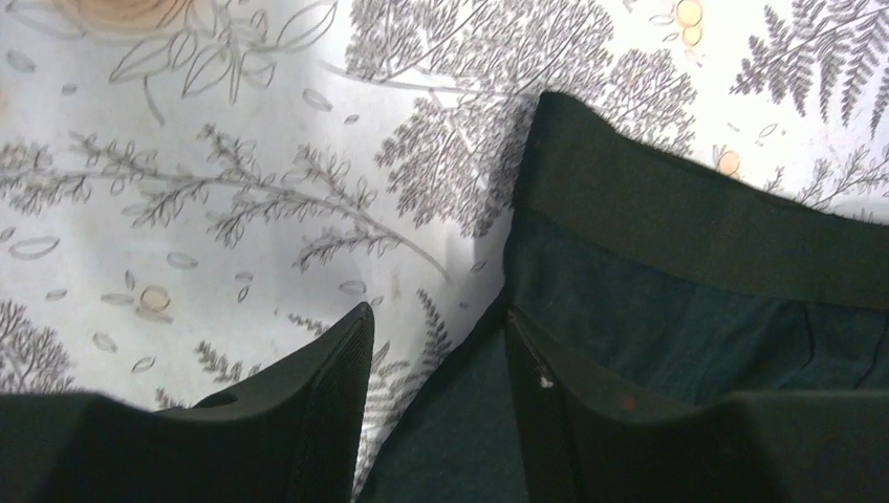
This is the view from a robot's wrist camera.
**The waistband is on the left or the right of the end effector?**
right

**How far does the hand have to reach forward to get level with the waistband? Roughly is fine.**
4 cm

